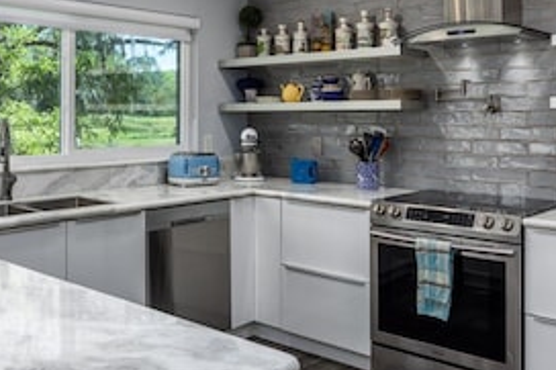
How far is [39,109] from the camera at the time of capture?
147 inches

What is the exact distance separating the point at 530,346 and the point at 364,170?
4.26 ft

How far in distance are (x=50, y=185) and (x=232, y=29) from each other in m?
1.73

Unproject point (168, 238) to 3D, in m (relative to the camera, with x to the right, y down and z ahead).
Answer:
(-0.57, 0.26, 3.57)

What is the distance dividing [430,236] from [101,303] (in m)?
2.01

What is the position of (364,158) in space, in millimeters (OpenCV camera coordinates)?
(488, -164, 3967)

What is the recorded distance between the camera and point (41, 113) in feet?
12.3

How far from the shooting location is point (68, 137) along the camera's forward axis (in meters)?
3.85

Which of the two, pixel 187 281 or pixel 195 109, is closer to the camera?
pixel 187 281

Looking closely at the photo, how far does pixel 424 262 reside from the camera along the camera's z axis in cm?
325

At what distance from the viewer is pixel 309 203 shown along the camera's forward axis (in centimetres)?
379

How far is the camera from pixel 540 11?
136 inches

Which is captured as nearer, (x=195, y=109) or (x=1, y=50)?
(x=1, y=50)

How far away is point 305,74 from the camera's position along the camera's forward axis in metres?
4.52

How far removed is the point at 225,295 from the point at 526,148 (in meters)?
1.78

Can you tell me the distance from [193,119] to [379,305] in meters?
1.76

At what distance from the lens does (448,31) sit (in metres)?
3.42

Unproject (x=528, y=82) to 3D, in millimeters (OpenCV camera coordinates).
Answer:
(1270, -532, 3545)

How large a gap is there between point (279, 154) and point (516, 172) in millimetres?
1622

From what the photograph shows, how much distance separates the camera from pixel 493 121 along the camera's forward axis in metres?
3.69
